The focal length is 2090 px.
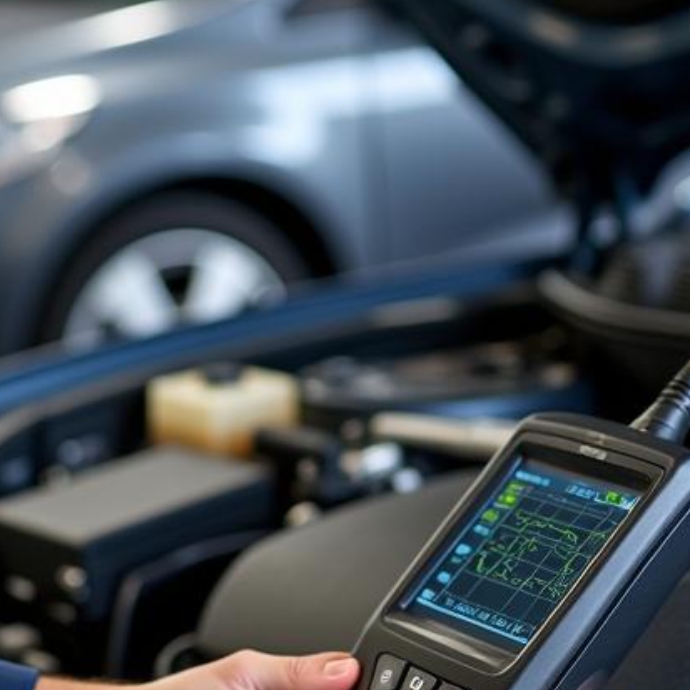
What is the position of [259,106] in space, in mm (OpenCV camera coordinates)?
(-173, -489, 4259)

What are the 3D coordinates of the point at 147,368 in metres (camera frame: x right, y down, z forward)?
(-0.21, 0.03, 2.25)

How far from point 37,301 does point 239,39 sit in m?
0.77

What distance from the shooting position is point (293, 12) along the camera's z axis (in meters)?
4.42

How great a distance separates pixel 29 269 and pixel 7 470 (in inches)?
74.3

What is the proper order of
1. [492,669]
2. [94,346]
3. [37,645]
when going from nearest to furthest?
[492,669]
[37,645]
[94,346]

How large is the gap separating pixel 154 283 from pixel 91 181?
10.6 inches

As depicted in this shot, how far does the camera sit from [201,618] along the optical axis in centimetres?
178

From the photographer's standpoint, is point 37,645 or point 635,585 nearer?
point 635,585

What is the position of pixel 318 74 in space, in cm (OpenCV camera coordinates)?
(-6, -57, 436)

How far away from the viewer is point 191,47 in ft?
14.0

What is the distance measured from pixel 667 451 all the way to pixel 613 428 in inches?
2.2

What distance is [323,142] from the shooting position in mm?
4337

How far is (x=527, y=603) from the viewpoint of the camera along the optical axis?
1.29 metres

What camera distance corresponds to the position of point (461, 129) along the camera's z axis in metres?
4.48

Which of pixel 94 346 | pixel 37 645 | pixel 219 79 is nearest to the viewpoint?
pixel 37 645

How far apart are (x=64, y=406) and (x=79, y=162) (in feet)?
6.30

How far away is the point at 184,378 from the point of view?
217 cm

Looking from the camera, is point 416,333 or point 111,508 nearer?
point 111,508

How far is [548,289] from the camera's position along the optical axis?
2290 mm

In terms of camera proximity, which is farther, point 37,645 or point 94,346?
point 94,346

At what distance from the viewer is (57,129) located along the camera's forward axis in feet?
13.2

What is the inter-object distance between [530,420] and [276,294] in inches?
113
